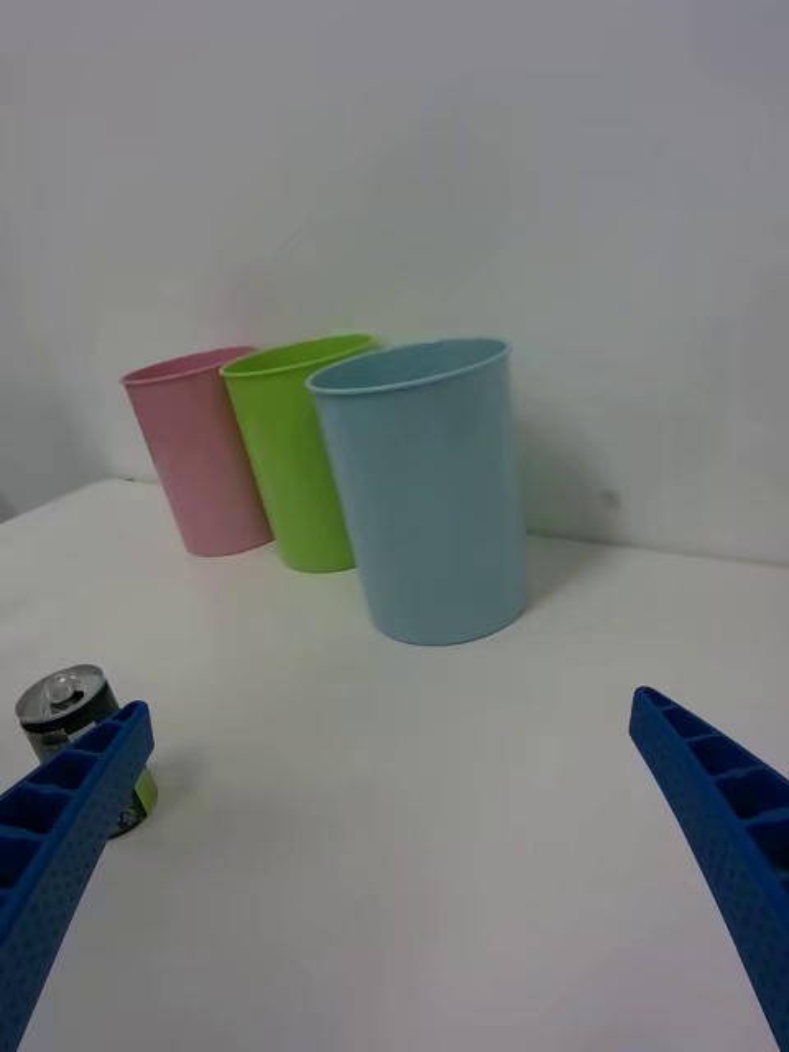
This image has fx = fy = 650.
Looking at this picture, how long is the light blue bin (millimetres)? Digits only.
267
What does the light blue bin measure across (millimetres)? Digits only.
146
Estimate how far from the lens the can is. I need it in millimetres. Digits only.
384
